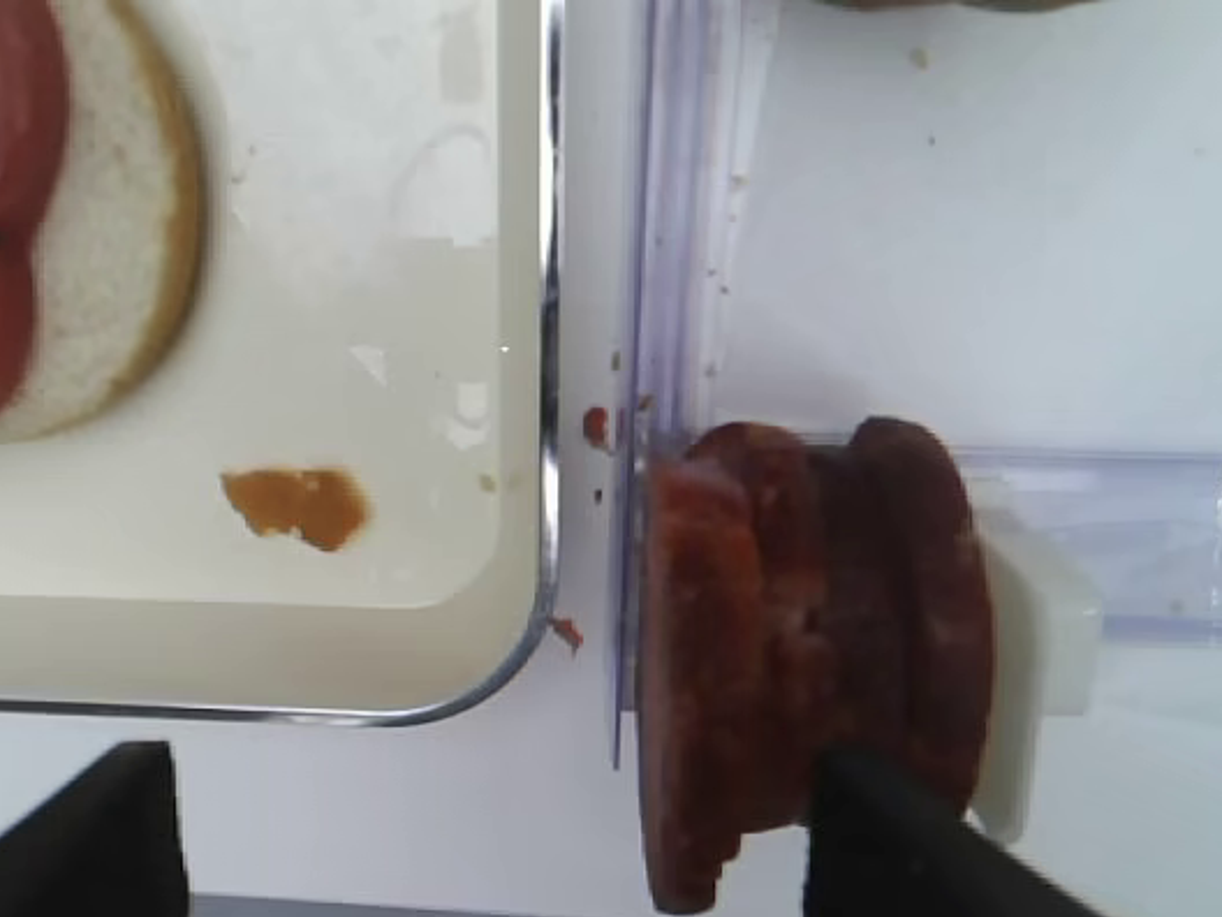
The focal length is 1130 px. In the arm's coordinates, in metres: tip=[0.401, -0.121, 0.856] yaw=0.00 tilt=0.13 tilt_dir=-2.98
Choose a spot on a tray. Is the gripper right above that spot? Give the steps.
Tray: at (82, 568)
Going straight down, the gripper lands at: (547, 563)
Offset right in the image ≈ -0.088 m
Offset up in the image ≈ -0.015 m
Image right, in the arm's axes = (cos(yaw), sin(yaw)) = (cos(0.00), sin(0.00)) = (1.000, 0.000)
Image up, in the arm's axes = (-sin(yaw), cos(yaw)) = (0.000, 1.000)
Move = offset right × image right + offset up × image up = -0.088 × (1.000, 0.000) + (-0.015) × (0.000, 1.000) = (-0.088, -0.015) m
Goal = tip + move = (0.401, -0.121) + (-0.088, -0.015) = (0.313, -0.136) m
Distance to move = √((-0.088)² + (-0.015)²) = 0.089 m
Lined up (within 0.02 m)? 0.089 ≥ 0.02, so no
